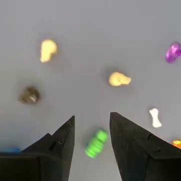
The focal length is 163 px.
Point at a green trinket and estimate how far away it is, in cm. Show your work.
Pixel: (96, 143)
Edge pixels: (89, 157), (103, 129)
Span in pixels = sqrt((103 - 89)^2 + (157 - 129)^2) = 31 px
True span: about 3.8 cm
Depth = focal length * true span / span in pixels = 163 * 3.8 / 31 = 20.0 cm
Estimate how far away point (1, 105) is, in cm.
19.4
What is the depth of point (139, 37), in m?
0.19
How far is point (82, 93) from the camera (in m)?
0.20
